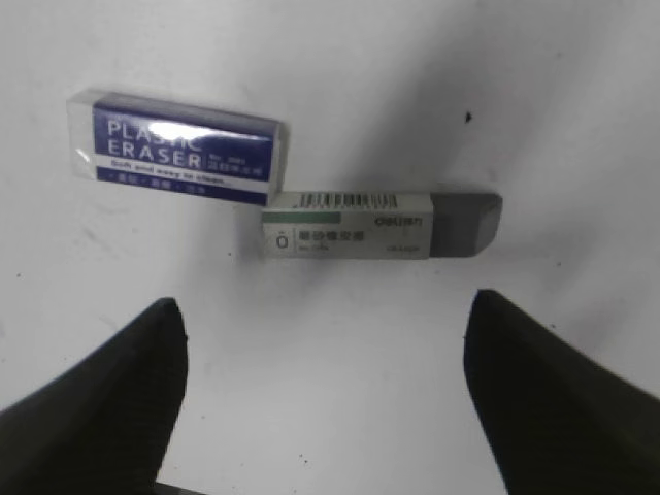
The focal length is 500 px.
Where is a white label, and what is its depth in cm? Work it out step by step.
Pixel: (382, 228)
Opposite edges: (263, 225), (432, 225)
Apparent size = 432 - 263 = 169 px
Actual size ~ 4.6 cm
Depth = focal length * actual size / apparent size = 500 * 4.6 / 169 = 13.6 cm
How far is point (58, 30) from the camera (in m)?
0.121
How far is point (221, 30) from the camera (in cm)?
12.0
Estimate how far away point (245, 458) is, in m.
0.207
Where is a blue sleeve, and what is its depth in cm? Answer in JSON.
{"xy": [180, 147], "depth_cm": 12.6}
